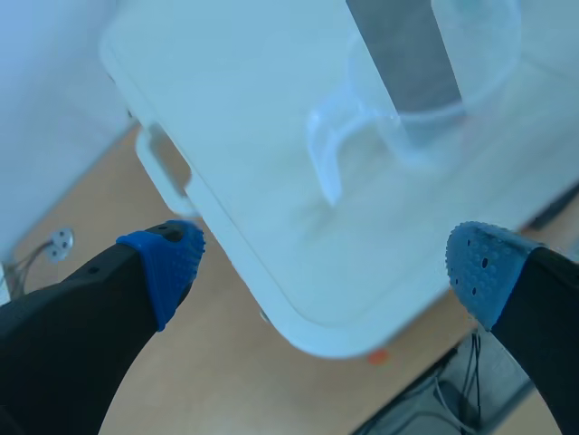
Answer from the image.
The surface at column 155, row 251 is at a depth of 0.094 m.
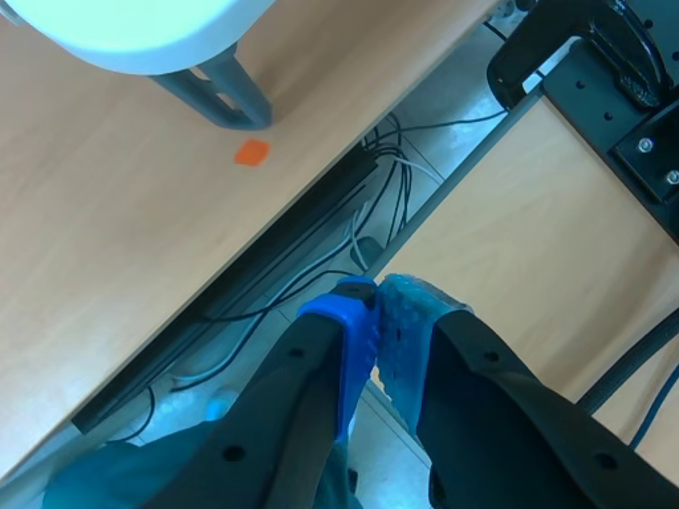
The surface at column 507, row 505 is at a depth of 0.076 m.
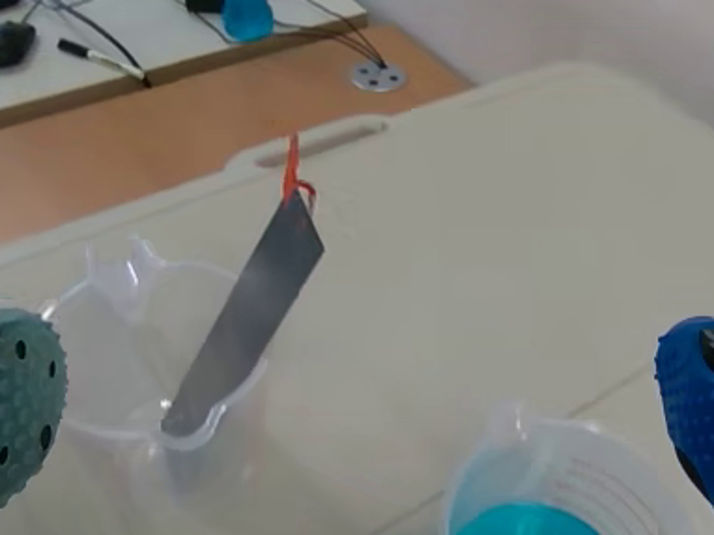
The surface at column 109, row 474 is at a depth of 0.347 m.
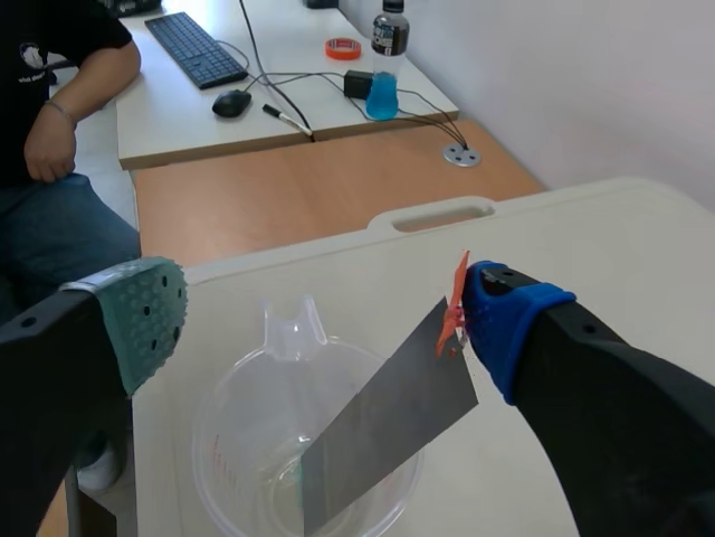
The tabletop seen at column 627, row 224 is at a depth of 0.414 m.
